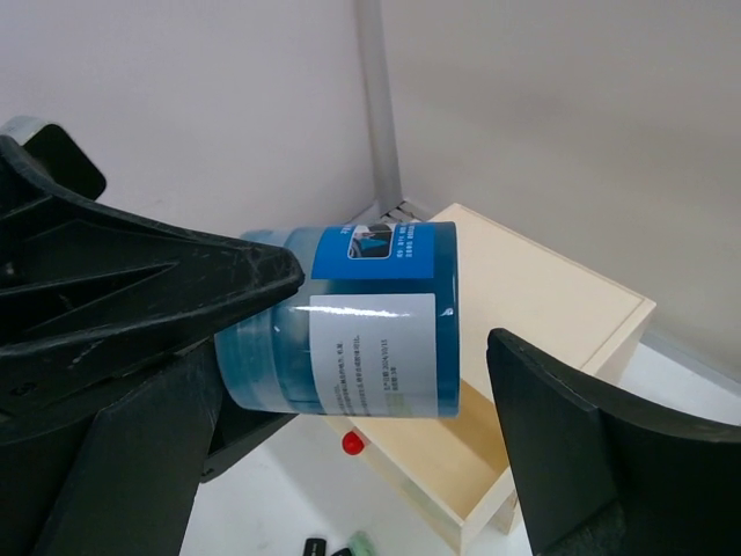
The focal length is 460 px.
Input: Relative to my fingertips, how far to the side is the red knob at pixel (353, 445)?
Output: Maybe 0.010 metres to the left.
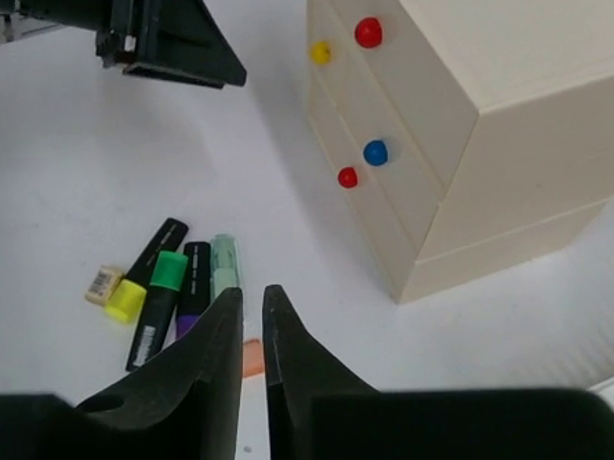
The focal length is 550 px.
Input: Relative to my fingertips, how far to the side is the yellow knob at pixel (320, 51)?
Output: Maybe 0.046 metres to the right.
